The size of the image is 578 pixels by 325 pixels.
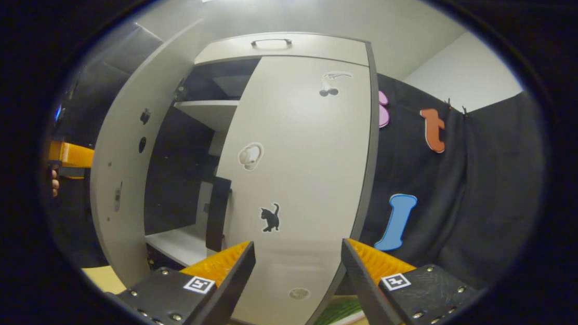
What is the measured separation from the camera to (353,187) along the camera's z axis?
242mm

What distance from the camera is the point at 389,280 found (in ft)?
0.186

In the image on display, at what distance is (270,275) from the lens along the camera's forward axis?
8.83 inches

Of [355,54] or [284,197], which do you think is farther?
[355,54]

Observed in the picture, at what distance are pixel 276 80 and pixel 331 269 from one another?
40.9 cm

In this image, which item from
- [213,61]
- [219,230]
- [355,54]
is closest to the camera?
[219,230]

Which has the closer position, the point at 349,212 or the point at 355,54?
the point at 349,212

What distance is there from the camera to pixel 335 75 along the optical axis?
11.32 inches

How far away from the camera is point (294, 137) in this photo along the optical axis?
26.5 centimetres

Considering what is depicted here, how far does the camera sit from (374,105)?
0.267 meters

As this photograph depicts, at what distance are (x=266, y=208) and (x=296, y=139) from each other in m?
0.131

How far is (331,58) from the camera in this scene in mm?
304

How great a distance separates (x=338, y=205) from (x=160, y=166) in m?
0.446

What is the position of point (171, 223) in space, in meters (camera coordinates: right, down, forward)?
(-0.380, 0.211, 0.400)

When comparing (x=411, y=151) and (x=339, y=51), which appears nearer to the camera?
(x=339, y=51)

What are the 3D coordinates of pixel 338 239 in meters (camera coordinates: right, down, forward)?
(0.078, 0.137, 0.228)

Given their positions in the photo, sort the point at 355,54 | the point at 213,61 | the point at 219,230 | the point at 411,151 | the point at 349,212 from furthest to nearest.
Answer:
the point at 411,151
the point at 213,61
the point at 355,54
the point at 349,212
the point at 219,230

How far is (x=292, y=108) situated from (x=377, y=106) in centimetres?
16.1

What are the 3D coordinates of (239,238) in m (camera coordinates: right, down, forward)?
(-0.083, 0.139, 0.238)

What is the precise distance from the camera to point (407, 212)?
0.540 m

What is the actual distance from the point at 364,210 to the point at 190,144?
0.515m

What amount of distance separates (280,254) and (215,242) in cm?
10.8

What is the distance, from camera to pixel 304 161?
10.08 inches
